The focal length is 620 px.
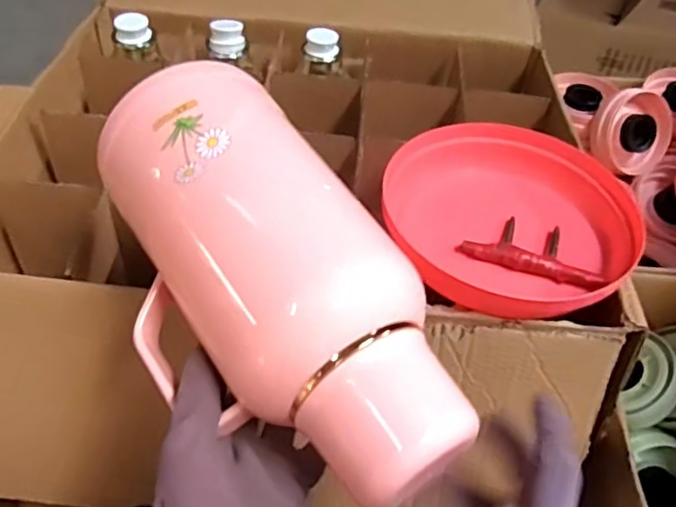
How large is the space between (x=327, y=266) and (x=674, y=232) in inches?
32.15

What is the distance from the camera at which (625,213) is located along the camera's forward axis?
0.563 meters

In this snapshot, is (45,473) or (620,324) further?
(45,473)

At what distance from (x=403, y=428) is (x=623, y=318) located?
30.4 centimetres

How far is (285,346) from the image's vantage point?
1.082ft

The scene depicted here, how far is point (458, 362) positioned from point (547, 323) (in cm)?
8.0

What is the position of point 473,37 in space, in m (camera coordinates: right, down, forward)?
(0.185, -0.293, 0.842)

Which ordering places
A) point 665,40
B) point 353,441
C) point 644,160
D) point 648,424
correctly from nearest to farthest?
point 353,441, point 648,424, point 644,160, point 665,40

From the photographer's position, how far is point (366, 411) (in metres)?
0.309

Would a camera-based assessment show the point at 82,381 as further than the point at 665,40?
No

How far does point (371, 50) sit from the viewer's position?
854 millimetres

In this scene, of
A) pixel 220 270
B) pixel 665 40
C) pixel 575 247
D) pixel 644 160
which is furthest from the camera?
pixel 665 40

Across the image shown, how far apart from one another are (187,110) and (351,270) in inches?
5.74

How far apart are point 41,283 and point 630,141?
868 millimetres

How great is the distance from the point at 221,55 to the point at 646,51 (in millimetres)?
1537

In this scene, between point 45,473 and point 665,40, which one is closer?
point 45,473

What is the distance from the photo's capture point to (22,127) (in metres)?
0.673

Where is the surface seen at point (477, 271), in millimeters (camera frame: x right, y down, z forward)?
(125, 17, 555)

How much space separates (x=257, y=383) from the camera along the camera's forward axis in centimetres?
34.2

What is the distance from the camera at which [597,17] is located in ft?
6.594

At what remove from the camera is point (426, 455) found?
29.8 centimetres

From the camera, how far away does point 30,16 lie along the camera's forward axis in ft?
5.960

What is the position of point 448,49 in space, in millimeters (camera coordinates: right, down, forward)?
(154, -284, 860)
